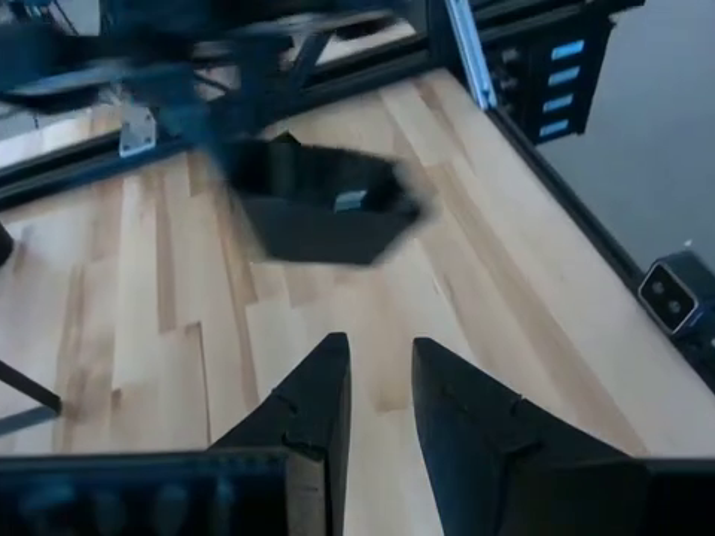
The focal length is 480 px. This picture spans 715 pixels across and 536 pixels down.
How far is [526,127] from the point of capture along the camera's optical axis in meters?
0.738

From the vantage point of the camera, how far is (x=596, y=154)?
1604 mm

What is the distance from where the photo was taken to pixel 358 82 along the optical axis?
0.624 metres

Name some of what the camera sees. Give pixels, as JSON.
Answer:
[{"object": "held plate", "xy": [315, 201]}]

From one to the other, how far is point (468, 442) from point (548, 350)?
13.25 inches

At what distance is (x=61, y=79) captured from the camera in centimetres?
19.8

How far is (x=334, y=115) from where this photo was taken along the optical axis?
2.009ft

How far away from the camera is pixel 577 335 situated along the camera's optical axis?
1.257 feet

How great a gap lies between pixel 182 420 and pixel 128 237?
0.812ft

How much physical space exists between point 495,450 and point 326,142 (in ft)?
1.811

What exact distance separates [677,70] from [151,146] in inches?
76.48

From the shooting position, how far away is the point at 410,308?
0.422 m

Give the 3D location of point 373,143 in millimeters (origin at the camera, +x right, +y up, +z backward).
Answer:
(17, 145, -567)

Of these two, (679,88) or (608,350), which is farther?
(679,88)

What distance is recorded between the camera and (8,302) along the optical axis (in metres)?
0.508

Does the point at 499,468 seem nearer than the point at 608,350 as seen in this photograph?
Yes

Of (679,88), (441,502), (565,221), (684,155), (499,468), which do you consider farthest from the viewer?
(679,88)

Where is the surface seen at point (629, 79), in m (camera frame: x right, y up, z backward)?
(1.003, 0.697, -1.809)
